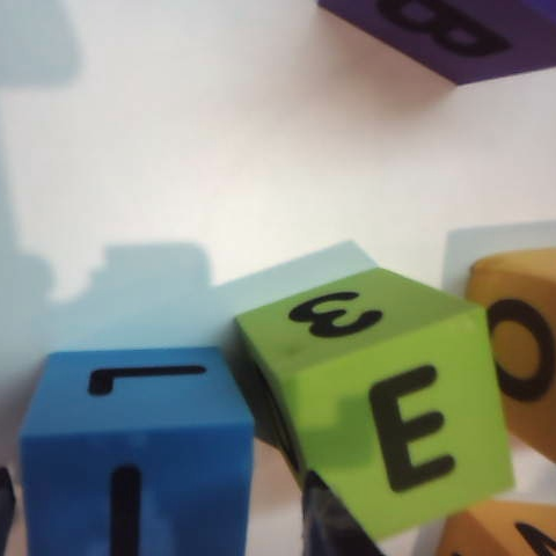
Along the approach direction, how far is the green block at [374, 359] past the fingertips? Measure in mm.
30 millimeters
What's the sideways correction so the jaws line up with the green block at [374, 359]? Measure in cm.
4.6 centimeters to the right
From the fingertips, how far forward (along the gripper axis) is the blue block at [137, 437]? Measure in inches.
0.7 inches
